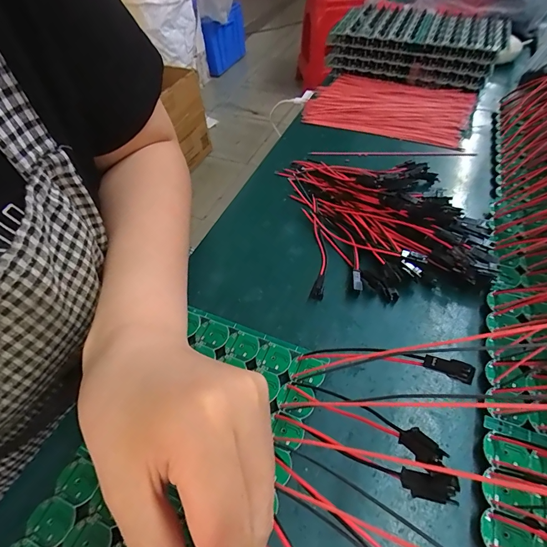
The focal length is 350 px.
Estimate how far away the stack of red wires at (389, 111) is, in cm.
42.0
